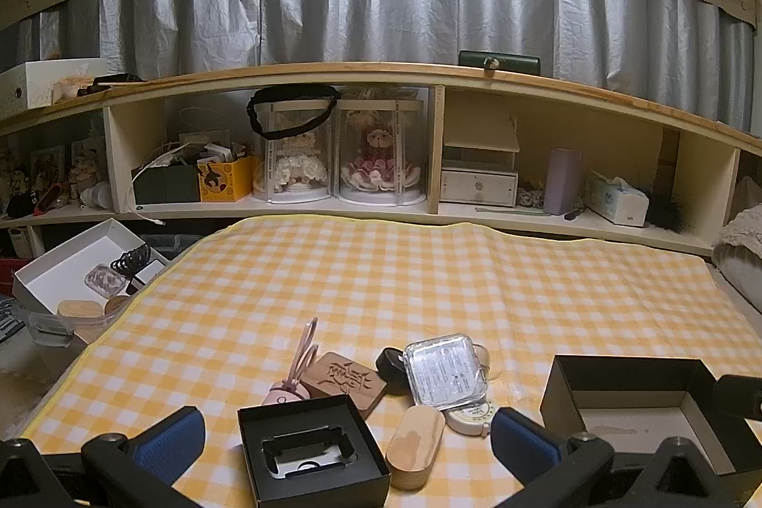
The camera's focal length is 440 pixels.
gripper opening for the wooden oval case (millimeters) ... 41
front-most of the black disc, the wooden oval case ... wooden oval case
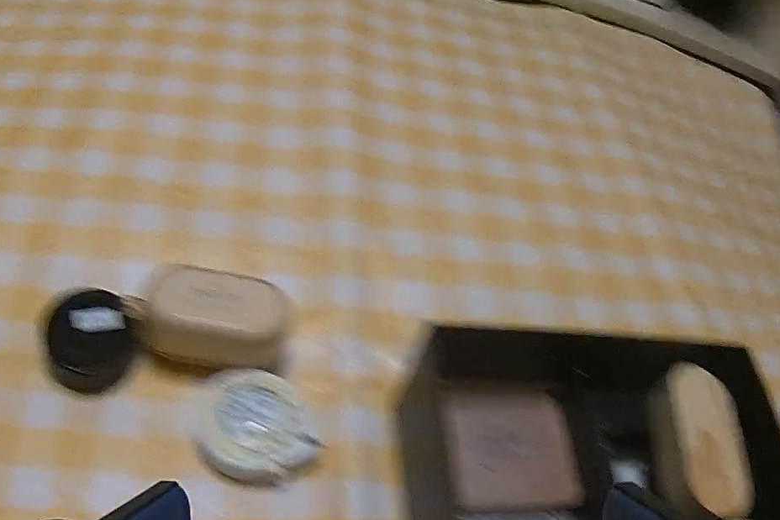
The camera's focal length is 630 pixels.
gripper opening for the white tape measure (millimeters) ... 53
